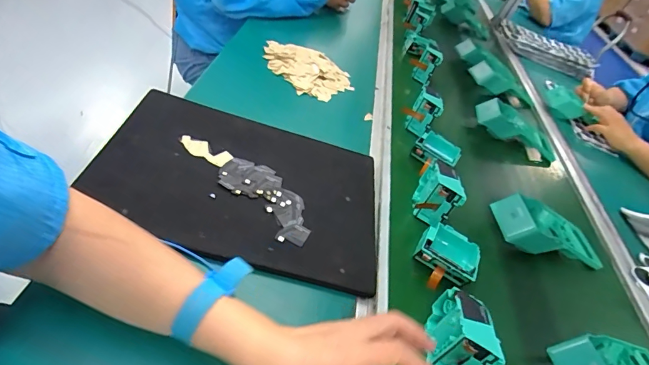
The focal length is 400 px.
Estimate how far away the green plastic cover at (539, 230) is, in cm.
62.4
